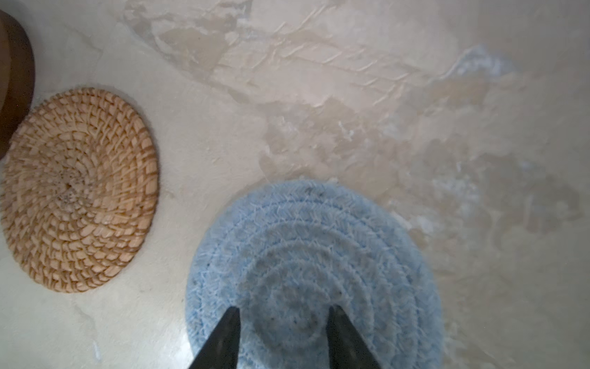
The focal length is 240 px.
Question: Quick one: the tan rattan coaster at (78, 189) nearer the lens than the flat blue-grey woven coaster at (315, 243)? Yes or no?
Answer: no

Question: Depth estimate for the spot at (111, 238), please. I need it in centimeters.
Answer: 11.9cm

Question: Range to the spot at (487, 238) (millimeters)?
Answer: 97mm

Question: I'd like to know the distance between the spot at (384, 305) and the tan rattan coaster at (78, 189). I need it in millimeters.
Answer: 165mm

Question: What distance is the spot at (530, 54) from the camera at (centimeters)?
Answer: 10.1cm

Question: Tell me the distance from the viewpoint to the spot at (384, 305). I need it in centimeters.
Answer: 9.6cm

